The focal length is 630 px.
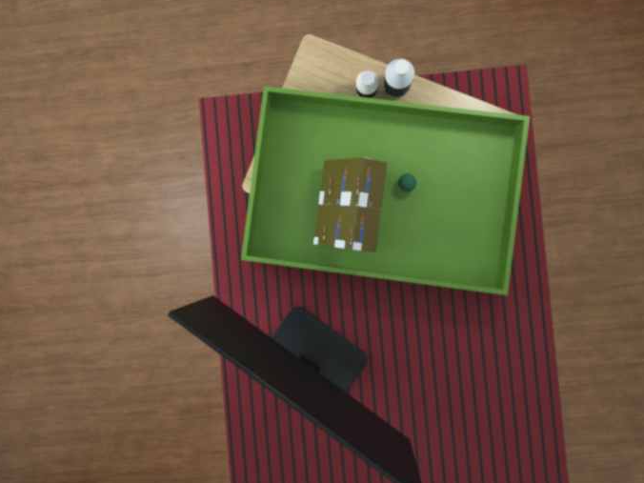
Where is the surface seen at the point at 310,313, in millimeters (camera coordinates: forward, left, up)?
(1481, 28, -171)

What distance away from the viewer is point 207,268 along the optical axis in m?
2.41

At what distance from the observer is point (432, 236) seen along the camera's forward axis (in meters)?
1.47

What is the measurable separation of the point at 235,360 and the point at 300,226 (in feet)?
1.64

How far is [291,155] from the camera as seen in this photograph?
1.49 meters

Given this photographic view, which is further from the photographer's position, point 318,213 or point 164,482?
point 164,482

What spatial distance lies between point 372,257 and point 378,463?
1.766 ft

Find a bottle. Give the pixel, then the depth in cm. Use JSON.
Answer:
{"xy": [398, 78], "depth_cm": 134.9}

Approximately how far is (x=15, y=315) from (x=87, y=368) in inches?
13.88

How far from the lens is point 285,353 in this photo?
1331 mm

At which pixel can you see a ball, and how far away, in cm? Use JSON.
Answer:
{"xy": [407, 182], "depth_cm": 143.3}

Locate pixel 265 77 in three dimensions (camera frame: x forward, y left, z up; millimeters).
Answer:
(2396, 219, 632)

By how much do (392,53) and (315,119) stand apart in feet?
3.34

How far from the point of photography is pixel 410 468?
1157 millimetres

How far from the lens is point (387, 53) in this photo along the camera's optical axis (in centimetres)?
237.1

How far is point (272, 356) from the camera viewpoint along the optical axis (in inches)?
48.87

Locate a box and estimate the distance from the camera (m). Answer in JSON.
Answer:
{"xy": [351, 204], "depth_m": 1.342}

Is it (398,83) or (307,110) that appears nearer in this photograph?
(398,83)

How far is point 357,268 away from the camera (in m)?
1.48

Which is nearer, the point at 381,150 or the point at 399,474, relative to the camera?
the point at 399,474

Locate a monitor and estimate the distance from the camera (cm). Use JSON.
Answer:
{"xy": [308, 381], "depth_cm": 124.5}
